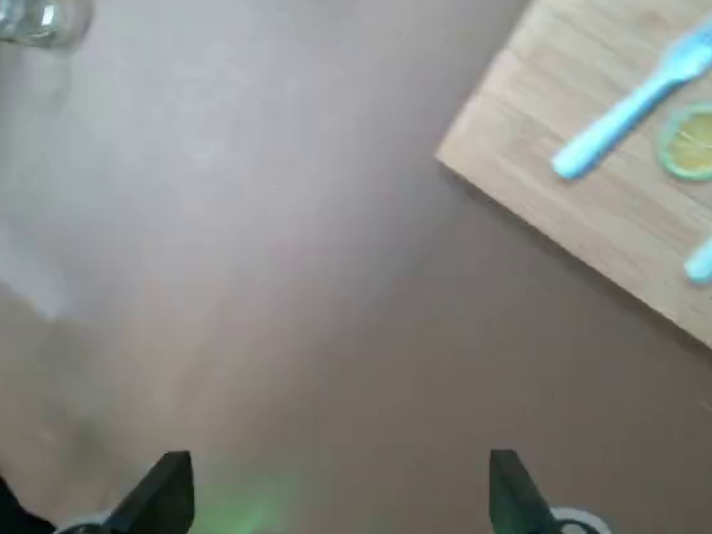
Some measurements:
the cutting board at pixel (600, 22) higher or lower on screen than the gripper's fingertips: higher
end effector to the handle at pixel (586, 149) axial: 28.9 cm
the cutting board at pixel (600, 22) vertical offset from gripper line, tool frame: up 23.1 cm
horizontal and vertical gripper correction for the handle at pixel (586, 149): right 18.9 cm / up 13.2 cm
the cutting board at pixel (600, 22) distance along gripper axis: 27.8 cm
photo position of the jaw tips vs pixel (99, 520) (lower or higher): higher
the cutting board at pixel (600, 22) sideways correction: right 19.2 cm
